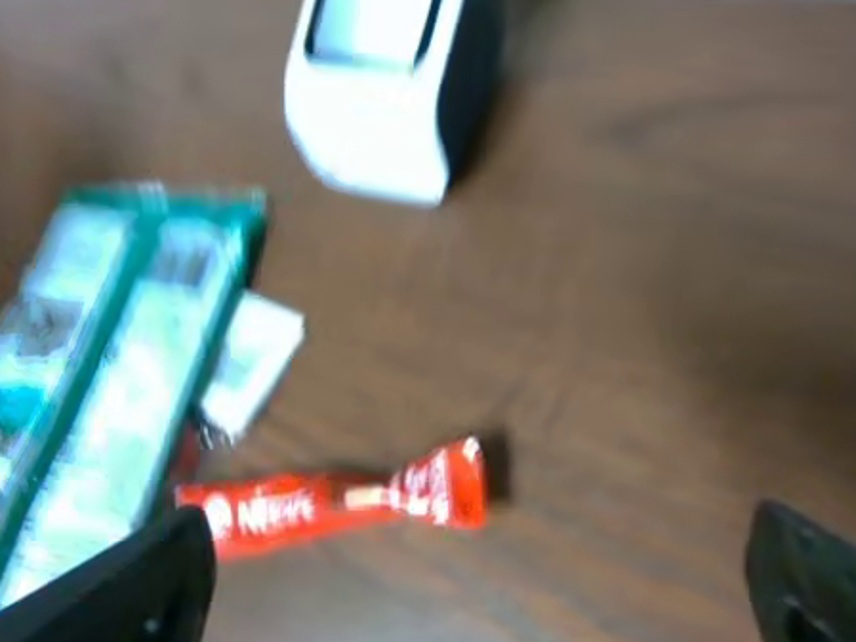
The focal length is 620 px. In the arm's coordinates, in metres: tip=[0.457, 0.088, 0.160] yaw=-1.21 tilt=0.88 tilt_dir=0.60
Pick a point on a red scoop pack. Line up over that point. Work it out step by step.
Red scoop pack: pixel (273, 513)
Where the gripper would land: (585, 589)
Offset right in the image ≈ -0.134 m
Offset up in the image ≈ 0.030 m
Image right, in the arm's axes = (cos(yaw), sin(yaw)) = (cos(-1.21), sin(-1.21)) = (0.353, -0.936)
Image up, in the arm's axes = (-sin(yaw), cos(yaw)) = (0.936, 0.353)
Move = offset right · image right + offset up · image up = -0.134 · (0.353, -0.936) + 0.030 · (0.936, 0.353) = (-0.019, 0.136) m
Target = tip + move = (0.457, 0.088) + (-0.019, 0.136) = (0.438, 0.224) m
Distance to move = √((-0.019)² + 0.136²) = 0.137 m
Lined up before the move (within 0.02 m)? 0.137 ≥ 0.02, so no
